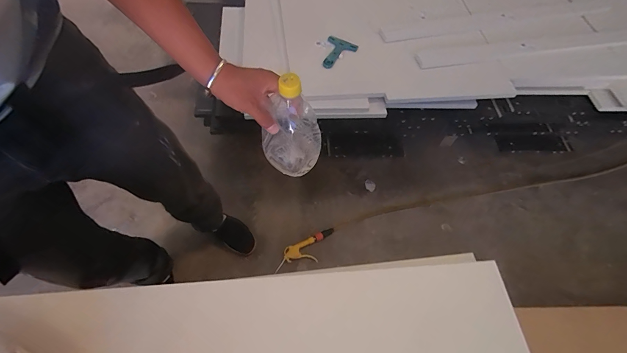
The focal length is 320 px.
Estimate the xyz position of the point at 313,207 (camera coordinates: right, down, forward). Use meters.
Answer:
(-0.001, 0.121, 1.250)

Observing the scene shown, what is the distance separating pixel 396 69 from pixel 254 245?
761 millimetres

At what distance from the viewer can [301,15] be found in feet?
3.663

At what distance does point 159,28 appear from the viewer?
0.433m

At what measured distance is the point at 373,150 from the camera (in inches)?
49.89

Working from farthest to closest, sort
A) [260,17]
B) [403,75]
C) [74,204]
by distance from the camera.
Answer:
1. [260,17]
2. [403,75]
3. [74,204]

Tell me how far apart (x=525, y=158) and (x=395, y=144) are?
62.7cm

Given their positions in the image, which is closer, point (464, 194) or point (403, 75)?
point (403, 75)

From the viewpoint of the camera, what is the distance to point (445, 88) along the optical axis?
0.978 meters

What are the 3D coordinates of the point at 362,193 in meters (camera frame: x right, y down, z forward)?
(0.196, 0.069, 1.302)

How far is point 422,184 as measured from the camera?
4.374 ft

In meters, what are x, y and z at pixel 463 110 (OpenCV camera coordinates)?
(0.480, -0.211, 1.031)

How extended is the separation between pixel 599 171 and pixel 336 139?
115.8 cm

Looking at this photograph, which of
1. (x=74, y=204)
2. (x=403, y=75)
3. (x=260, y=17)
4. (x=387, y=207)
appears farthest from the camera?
(x=387, y=207)

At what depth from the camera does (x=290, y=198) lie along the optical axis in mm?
1264

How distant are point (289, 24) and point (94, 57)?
2.361ft

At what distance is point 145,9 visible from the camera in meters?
0.420

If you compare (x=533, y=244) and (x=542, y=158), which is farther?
(x=542, y=158)

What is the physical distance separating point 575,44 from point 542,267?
0.783 meters

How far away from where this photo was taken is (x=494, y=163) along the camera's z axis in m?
1.379

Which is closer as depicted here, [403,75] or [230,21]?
[403,75]

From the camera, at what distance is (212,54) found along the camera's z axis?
18.23 inches

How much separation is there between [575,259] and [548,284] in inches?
6.65
